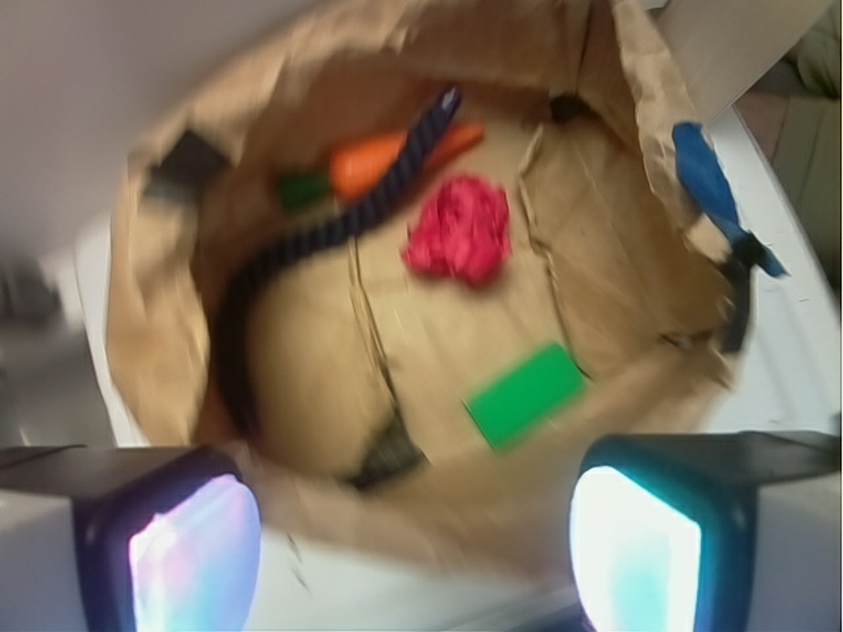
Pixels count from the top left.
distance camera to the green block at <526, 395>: 23.0 cm
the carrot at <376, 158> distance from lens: 24.6 cm
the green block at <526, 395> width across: 3.0 cm
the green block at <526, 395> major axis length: 6.2 cm
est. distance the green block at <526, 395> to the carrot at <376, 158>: 15.6 cm
